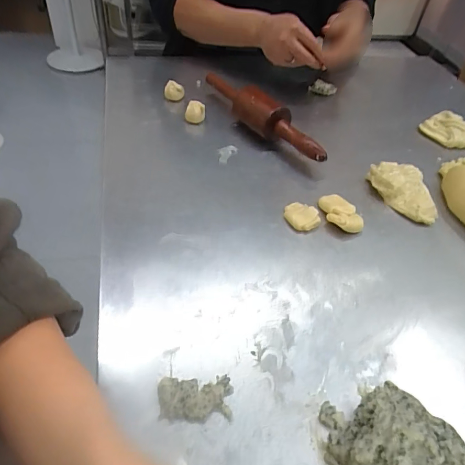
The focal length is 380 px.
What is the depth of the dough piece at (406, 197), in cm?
55.5
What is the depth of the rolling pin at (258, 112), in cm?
64.6
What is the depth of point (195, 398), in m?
0.338
